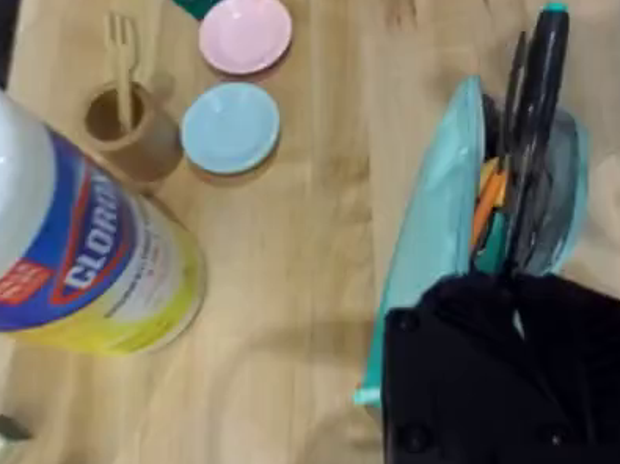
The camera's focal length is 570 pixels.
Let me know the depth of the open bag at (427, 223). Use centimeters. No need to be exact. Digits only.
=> 34
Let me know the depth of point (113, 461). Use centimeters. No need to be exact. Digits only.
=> 41
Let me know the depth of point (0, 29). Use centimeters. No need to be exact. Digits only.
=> 175
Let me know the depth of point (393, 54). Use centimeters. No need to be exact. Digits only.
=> 47
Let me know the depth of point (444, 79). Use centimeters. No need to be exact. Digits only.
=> 46
